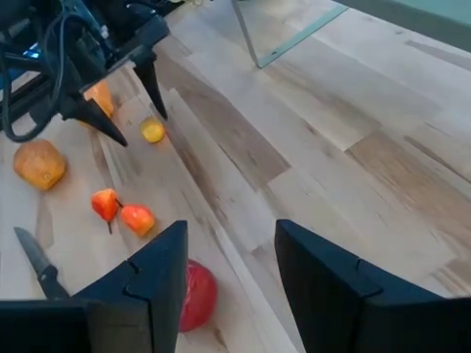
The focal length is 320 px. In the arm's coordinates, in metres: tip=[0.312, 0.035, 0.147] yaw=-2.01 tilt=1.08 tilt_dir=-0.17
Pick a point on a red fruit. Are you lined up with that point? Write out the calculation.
Red fruit: pixel (201, 297)
Going straight down, the gripper lands at: (323, 327)
Gap right in the picture ≈ -0.074 m
Gap up in the picture ≈ 0.019 m
Picture right, in the arm's axes = (cos(yaw), sin(yaw)) = (cos(-2.01), sin(-2.01)) = (-0.425, -0.905)
Picture up, in the arm's axes = (-sin(yaw), cos(yaw)) = (0.905, -0.425)
Move = gap right × picture right + gap up × picture up = -0.074 × (-0.425, -0.905) + 0.019 × (0.905, -0.425) = (0.049, 0.059) m
New position = tip + move = (0.312, 0.035) + (0.049, 0.059) = (0.361, 0.094) m
Distance to move = √(0.049² + 0.059²) = 0.077 m
Lined up (within 0.02 m)? 0.077 ≥ 0.02, so no
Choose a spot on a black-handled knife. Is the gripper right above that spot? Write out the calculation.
Black-handled knife: pixel (46, 271)
Going straight down, the gripper lands at: (323, 327)
Gap right in the picture ≈ -0.275 m
Gap up in the picture ≈ 0.076 m
Picture right, in the arm's axes = (cos(yaw), sin(yaw)) = (cos(-2.01), sin(-2.01)) = (-0.425, -0.905)
Picture up, in the arm's axes = (-sin(yaw), cos(yaw)) = (0.905, -0.425)
Move = gap right × picture right + gap up × picture up = -0.275 × (-0.425, -0.905) + 0.076 × (0.905, -0.425) = (0.186, 0.217) m
New position = tip + move = (0.312, 0.035) + (0.186, 0.217) = (0.498, 0.252) m
Distance to move = √(0.186² + 0.217²) = 0.286 m
Lined up (within 0.02 m)? 0.286 ≥ 0.02, so no
